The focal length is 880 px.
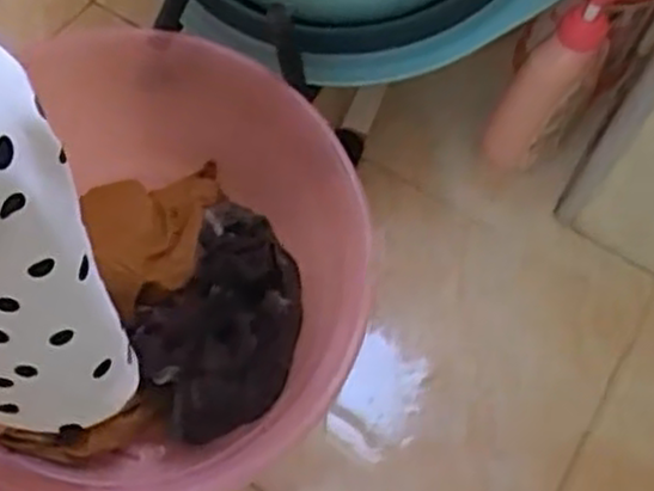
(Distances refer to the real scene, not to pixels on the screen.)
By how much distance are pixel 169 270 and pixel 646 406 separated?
0.385m

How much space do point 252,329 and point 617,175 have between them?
0.331m

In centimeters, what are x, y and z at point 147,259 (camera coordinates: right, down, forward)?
(-13.4, 1.0, 65.3)

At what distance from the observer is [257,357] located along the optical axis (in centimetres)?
61.7

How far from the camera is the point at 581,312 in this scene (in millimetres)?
759

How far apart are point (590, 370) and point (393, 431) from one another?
16.7cm

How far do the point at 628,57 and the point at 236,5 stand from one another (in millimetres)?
375

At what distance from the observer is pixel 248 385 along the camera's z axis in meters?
0.621

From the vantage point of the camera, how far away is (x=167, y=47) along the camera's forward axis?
2.288ft

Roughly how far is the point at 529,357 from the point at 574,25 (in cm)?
26.4

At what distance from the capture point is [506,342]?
73.9 cm

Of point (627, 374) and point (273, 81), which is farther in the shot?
point (627, 374)

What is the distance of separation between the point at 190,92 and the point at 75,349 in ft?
1.140

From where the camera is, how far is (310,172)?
693 millimetres

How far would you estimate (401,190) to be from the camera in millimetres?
798

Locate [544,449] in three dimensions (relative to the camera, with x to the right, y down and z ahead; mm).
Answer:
(161, 151, 705)

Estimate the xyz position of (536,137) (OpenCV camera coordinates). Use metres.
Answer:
(0.182, -0.096, 0.786)

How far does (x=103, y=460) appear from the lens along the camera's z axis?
2.151ft

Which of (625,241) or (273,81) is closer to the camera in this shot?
(273,81)

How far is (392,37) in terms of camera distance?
2.141 feet
